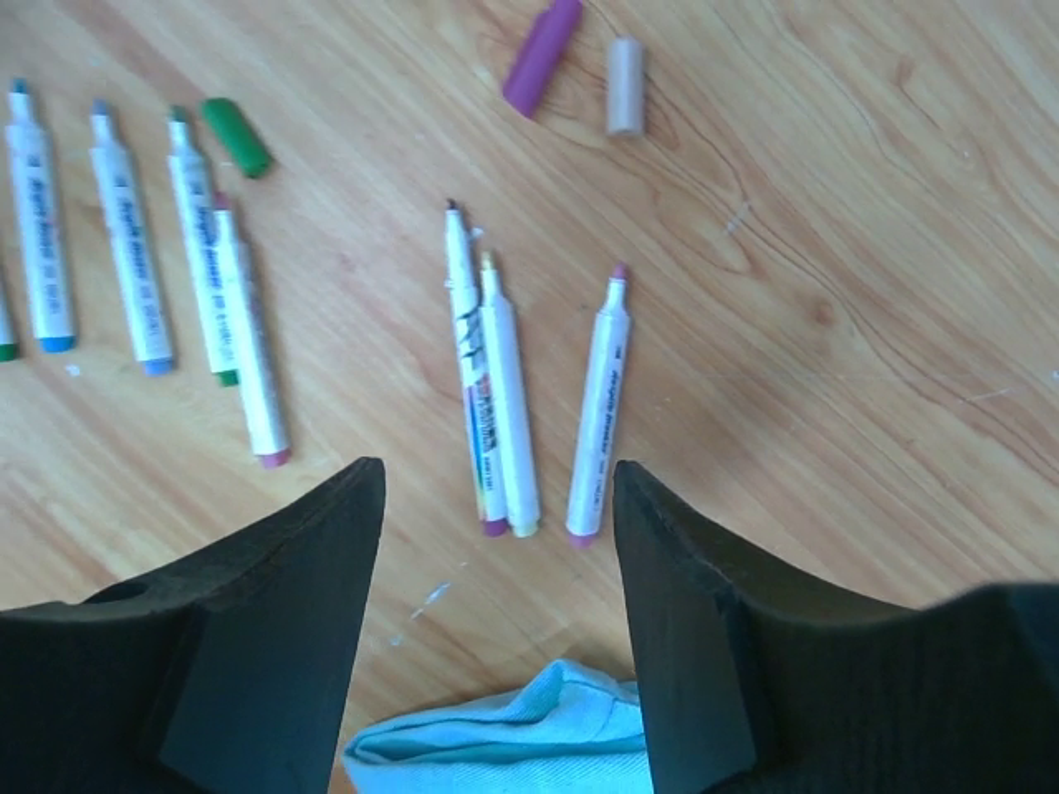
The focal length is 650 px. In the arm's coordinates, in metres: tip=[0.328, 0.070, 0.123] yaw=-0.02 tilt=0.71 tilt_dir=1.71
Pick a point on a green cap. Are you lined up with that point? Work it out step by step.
Green cap: pixel (222, 114)
Spot straight below the gripper: (544, 397)
Offset right in the image ≈ -0.125 m
Offset up in the image ≈ 0.110 m
Image right, in the arm's axes = (cos(yaw), sin(yaw)) = (cos(-0.02), sin(-0.02)) = (1.000, -0.020)
Image up, in the arm's axes = (-sin(yaw), cos(yaw)) = (0.020, 1.000)
Move = offset right × image right + offset up × image up = -0.125 × (1.000, -0.020) + 0.110 × (0.020, 1.000) = (-0.123, 0.113) m
New position = tip + move = (0.328, 0.070) + (-0.123, 0.113) = (0.205, 0.183) m
Length of the move = √((-0.123)² + 0.113²) = 0.167 m
Lined up (within 0.02 m)? 0.167 ≥ 0.02, so no
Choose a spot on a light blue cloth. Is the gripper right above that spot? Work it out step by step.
Light blue cloth: pixel (568, 731)
Spot straight below the gripper: (544, 397)
Offset right in the image ≈ 0.013 m
Offset up in the image ≈ -0.126 m
Image right, in the arm's axes = (cos(yaw), sin(yaw)) = (cos(-0.02), sin(-0.02)) = (1.000, -0.020)
Image up, in the arm's axes = (-sin(yaw), cos(yaw)) = (0.020, 1.000)
Move = offset right × image right + offset up × image up = 0.013 × (1.000, -0.020) + (-0.126) × (0.020, 1.000) = (0.010, -0.126) m
New position = tip + move = (0.328, 0.070) + (0.010, -0.126) = (0.338, -0.056) m
Length of the move = √(0.010² + (-0.126)²) = 0.126 m
Lined up (within 0.02 m)? 0.126 ≥ 0.02, so no
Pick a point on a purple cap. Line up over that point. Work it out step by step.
Purple cap: pixel (553, 28)
Spot straight below the gripper: (544, 397)
Offset right in the image ≈ 0.003 m
Offset up in the image ≈ 0.133 m
Image right, in the arm's axes = (cos(yaw), sin(yaw)) = (cos(-0.02), sin(-0.02)) = (1.000, -0.020)
Image up, in the arm's axes = (-sin(yaw), cos(yaw)) = (0.020, 1.000)
Move = offset right × image right + offset up × image up = 0.003 × (1.000, -0.020) + 0.133 × (0.020, 1.000) = (0.006, 0.133) m
New position = tip + move = (0.328, 0.070) + (0.006, 0.133) = (0.334, 0.203) m
Length of the move = √(0.006² + 0.133²) = 0.133 m
Lined up already (within 0.02 m)? 0.133 ≥ 0.02, so no
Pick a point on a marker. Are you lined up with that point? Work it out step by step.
Marker: pixel (119, 194)
Spot straight below the gripper: (544, 397)
Offset right in the image ≈ -0.174 m
Offset up in the image ≈ 0.081 m
Image right, in the arm's axes = (cos(yaw), sin(yaw)) = (cos(-0.02), sin(-0.02)) = (1.000, -0.020)
Image up, in the arm's axes = (-sin(yaw), cos(yaw)) = (0.020, 1.000)
Move = offset right × image right + offset up × image up = -0.174 × (1.000, -0.020) + 0.081 × (0.020, 1.000) = (-0.172, 0.084) m
New position = tip + move = (0.328, 0.070) + (-0.172, 0.084) = (0.156, 0.154) m
Length of the move = √((-0.172)² + 0.084²) = 0.191 m
Lined up (within 0.02 m)? 0.191 ≥ 0.02, so no
